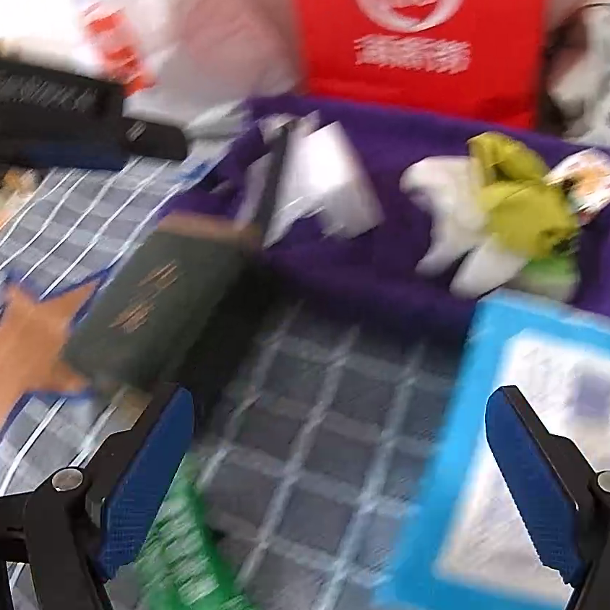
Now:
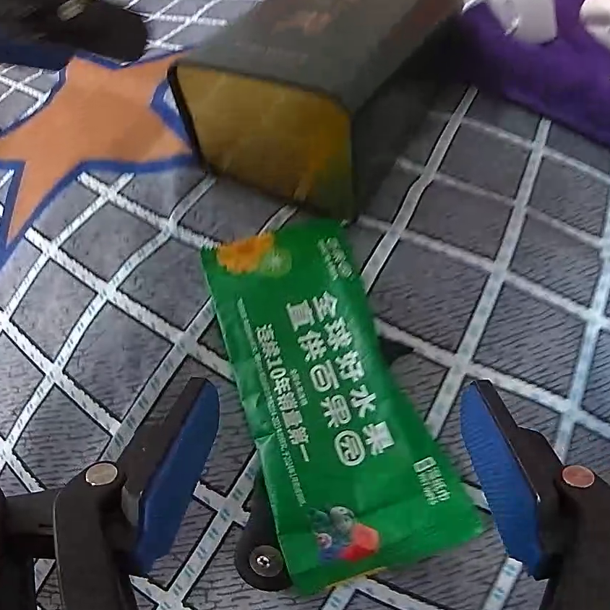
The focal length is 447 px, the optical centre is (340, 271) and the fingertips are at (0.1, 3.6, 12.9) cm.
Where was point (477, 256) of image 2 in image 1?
[281, 459]
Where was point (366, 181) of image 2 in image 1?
[203, 408]
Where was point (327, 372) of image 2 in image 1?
[175, 548]
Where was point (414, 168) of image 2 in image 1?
[239, 392]
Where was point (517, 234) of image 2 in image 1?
[312, 439]
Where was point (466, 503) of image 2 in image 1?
out of view
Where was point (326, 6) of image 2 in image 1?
[145, 296]
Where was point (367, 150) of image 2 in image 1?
[201, 384]
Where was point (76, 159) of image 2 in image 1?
[23, 386]
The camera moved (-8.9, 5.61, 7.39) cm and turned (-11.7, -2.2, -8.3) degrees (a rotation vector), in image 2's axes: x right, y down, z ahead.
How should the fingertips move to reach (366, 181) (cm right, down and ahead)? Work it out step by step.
Same point in image 1: (203, 408)
Lens distortion: too large to triangulate
Depth by eye: about 16.3 cm
Right of the camera = (x - centre x) * depth / focal length = (366 - 340) * 16.3 / 447 = 0.9 cm
Down from the camera = (y - centre y) * depth / focal length = (181 - 271) * 16.3 / 447 = -3.3 cm
Offset = (right, down, depth) - fingertips = (0.9, -3.3, 16.3) - (0.1, 3.6, 12.9) = (0.8, -6.9, 3.4) cm
Between the fingers? no
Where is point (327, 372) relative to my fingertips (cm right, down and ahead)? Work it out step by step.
Same point in image 1: (175, 548)
Lens distortion: too large to triangulate
Depth by eye: about 13.8 cm
Right of the camera = (x - centre x) * depth / focal length = (327 - 340) * 13.8 / 447 = -0.4 cm
Down from the camera = (y - centre y) * depth / focal length = (372 - 271) * 13.8 / 447 = 3.1 cm
Offset = (right, down, depth) - fingertips = (-0.4, 3.1, 13.8) - (0.1, 3.6, 12.9) = (-0.5, -0.5, 0.9) cm
Between the fingers? maybe
